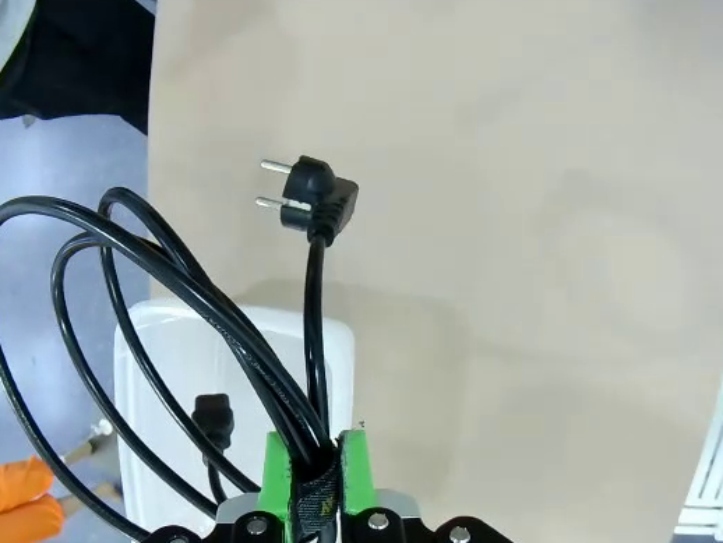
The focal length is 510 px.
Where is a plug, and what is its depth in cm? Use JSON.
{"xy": [316, 205], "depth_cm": 21.3}
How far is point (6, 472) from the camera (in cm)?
143.1
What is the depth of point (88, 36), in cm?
57.2
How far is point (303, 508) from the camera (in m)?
0.146
